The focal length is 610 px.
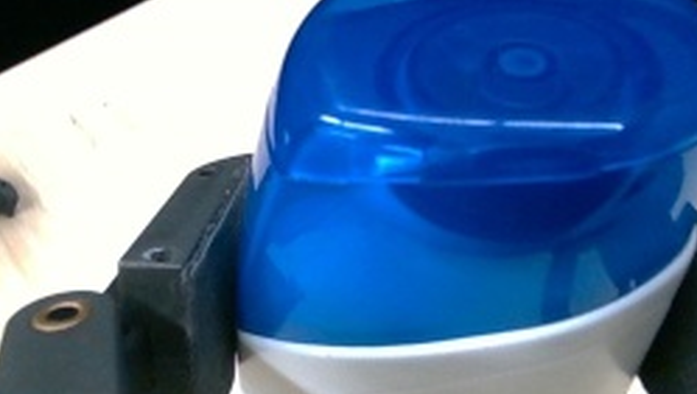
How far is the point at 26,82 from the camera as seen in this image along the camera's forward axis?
469 millimetres

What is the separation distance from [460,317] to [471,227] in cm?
1.1

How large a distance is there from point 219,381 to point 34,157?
0.38 m

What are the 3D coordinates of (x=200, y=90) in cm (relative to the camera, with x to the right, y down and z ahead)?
(-10.1, -7.3, 41.6)

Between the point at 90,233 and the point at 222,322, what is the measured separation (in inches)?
11.61

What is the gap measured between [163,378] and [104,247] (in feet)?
0.94

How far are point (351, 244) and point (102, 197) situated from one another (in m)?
0.33

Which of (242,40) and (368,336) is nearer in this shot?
(368,336)

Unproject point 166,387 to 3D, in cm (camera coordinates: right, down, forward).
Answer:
(-2.1, 2.2, 7.4)

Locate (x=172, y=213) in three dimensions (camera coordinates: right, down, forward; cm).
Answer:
(-2.3, 0.2, 8.1)

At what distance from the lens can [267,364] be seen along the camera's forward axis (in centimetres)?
7.9

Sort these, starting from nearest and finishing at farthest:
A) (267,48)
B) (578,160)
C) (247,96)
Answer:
1. (578,160)
2. (247,96)
3. (267,48)

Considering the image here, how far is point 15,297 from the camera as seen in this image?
325mm

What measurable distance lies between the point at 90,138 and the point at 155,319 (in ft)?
1.21

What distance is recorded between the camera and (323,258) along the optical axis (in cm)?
6.7

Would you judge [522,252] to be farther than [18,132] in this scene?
No

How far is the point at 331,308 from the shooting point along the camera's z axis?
6.9cm

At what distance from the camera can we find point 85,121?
418 millimetres

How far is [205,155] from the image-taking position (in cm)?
37.0

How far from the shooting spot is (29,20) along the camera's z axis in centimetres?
93.9

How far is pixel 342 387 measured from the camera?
0.07 m

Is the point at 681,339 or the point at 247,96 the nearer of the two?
the point at 681,339

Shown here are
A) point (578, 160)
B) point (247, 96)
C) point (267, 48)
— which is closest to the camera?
point (578, 160)
